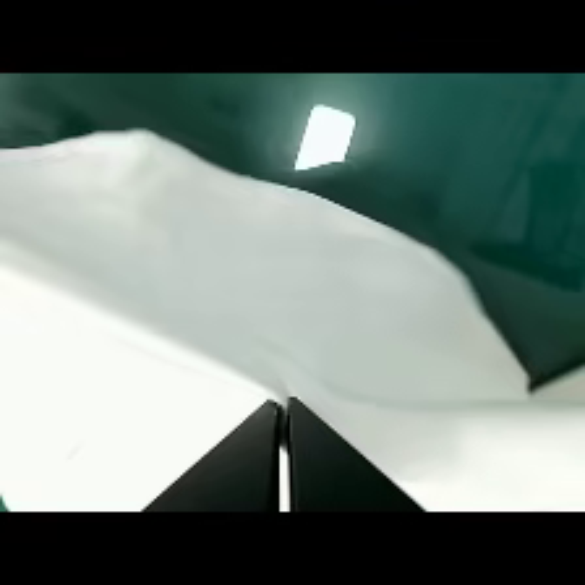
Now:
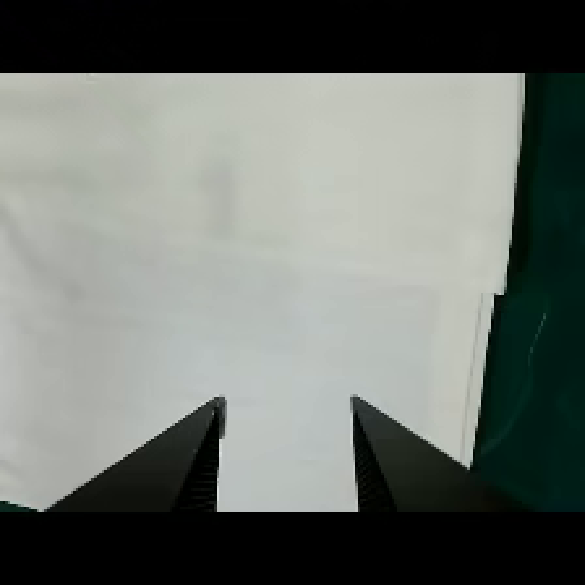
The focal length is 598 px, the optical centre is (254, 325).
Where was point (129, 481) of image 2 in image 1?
on the gripper
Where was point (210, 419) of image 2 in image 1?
on the gripper
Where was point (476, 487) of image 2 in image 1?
on the gripper
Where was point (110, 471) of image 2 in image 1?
on the gripper
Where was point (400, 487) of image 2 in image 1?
on the gripper
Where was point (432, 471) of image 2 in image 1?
on the gripper
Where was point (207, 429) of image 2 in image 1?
on the gripper
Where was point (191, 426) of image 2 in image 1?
on the gripper
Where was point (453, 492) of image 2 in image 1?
on the gripper
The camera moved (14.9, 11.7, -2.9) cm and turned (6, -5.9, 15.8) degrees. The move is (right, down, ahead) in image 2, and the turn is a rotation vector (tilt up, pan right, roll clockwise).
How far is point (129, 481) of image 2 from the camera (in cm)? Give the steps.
Same point in image 1: it moves with the camera, so can't triangulate
Estimated depth ≈ 11.5 cm
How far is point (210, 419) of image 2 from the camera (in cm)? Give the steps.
Same point in image 1: it moves with the camera, so can't triangulate
Estimated depth ≈ 14.9 cm
